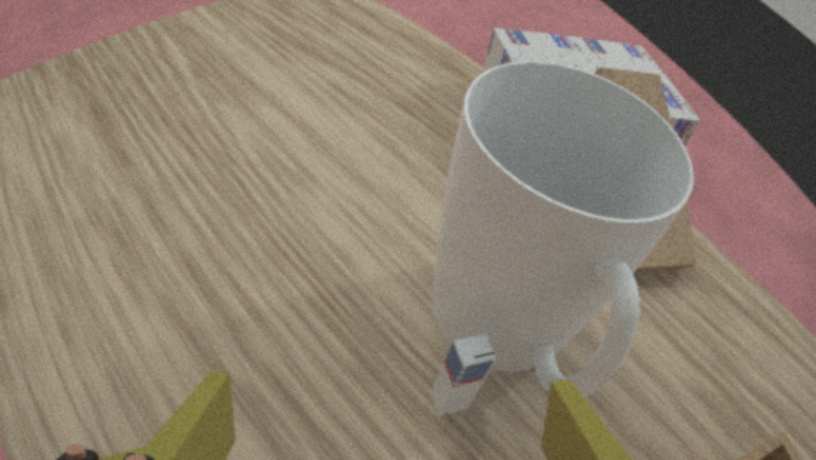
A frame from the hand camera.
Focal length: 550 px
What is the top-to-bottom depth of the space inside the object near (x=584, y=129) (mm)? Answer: 113
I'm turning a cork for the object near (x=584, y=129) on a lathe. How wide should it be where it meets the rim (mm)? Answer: 90
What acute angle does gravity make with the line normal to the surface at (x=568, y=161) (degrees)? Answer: 86
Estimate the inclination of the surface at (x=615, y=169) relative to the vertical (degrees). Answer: 3
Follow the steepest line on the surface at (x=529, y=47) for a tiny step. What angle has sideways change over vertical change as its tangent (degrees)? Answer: 90
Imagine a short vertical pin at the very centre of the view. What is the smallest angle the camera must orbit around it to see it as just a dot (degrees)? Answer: 42
